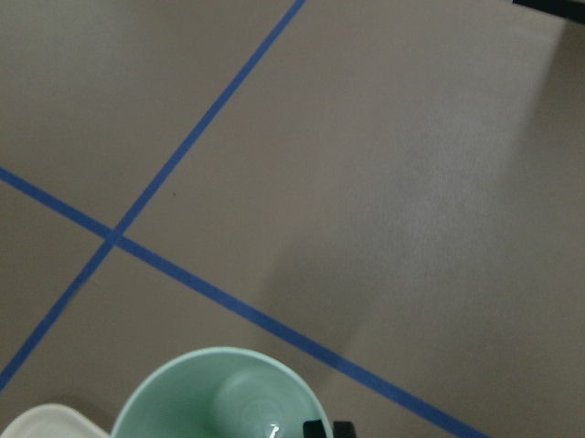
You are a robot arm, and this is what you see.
[request] Let me check the distance from the surface at 235,115 to the surface at 524,172. Use metres. Use a full sentence.
[reply] The straight-line distance between the surface at 235,115 and the surface at 524,172 is 0.248 m.
[request] Checking: how far is the surface at 292,401 from my camera right now (metres)? Use a full sentence.
[reply] The surface at 292,401 is at a depth of 0.206 m.
[request] How much distance separates the camera from the surface at 524,172 (metres)? Use a full sentence.
[reply] The distance between the camera and the surface at 524,172 comes out to 0.341 m.
[request] So how far away from us is the surface at 257,371 in this picture (metres)? Use a full sentence.
[reply] The depth of the surface at 257,371 is 0.205 m.
[request] What's the range from the camera to the surface at 154,174 (metres)? Use a full sentence.
[reply] The surface at 154,174 is at a depth of 0.360 m.
[request] Does the surface at 196,191 lie beyond 0.7 m of the camera? Yes or no?
[reply] no
[request] From where this photo was taken, how far away is the surface at 235,115 (metres)? Use a full sentence.
[reply] The range from the camera to the surface at 235,115 is 0.379 m.
[request] If you measured straight from the surface at 292,401 to the surface at 196,191 with a ruler, what would you get (metres)? Use a full sentence.
[reply] The surface at 292,401 and the surface at 196,191 sit about 0.201 m from each other.
